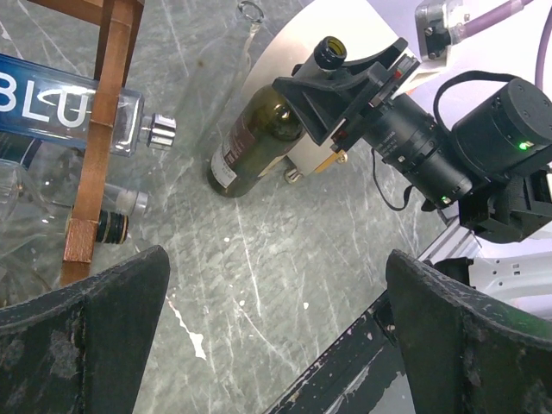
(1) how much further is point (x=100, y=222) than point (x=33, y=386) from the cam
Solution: About 0.259 m
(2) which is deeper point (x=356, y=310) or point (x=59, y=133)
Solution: Point (x=356, y=310)
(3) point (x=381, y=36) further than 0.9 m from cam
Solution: Nope
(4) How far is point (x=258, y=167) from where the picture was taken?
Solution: About 0.492 m
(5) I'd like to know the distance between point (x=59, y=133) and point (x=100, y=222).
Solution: About 0.082 m
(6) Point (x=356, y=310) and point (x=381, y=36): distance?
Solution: About 0.422 m
